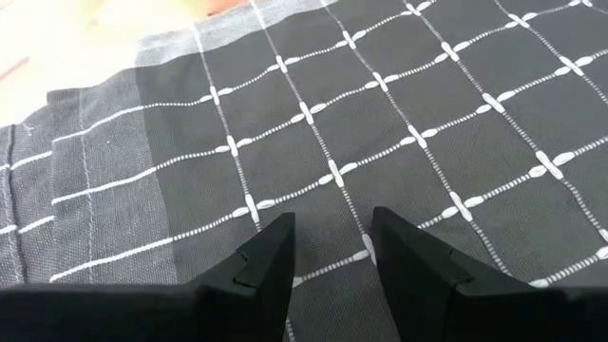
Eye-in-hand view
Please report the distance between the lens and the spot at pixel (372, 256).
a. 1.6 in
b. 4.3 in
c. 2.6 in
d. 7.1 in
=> b.
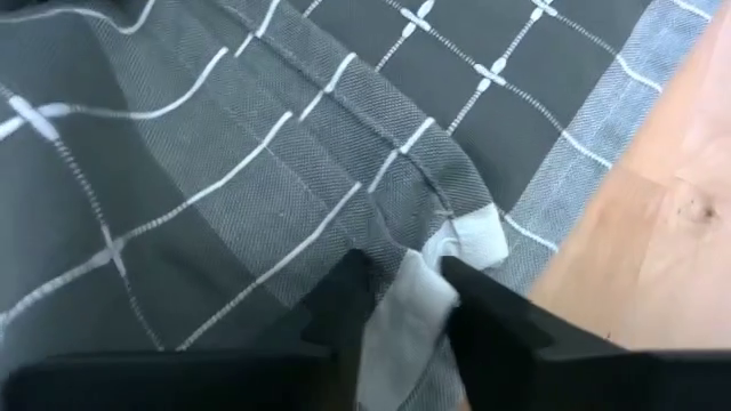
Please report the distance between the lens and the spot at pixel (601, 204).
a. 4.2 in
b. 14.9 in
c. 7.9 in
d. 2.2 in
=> a.
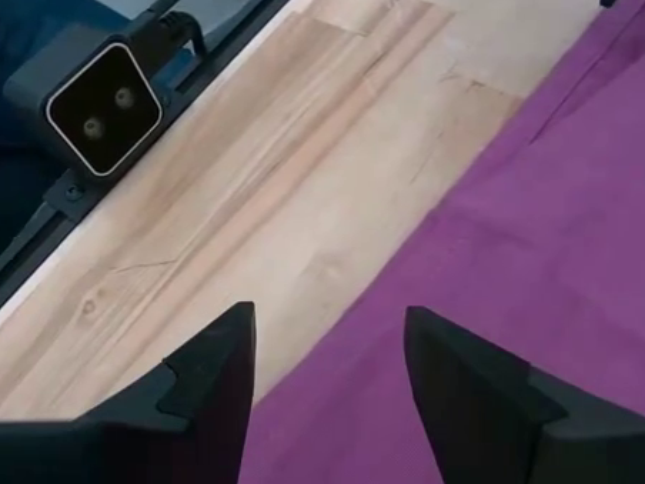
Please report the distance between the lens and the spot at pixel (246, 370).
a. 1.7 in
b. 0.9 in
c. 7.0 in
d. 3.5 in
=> d.
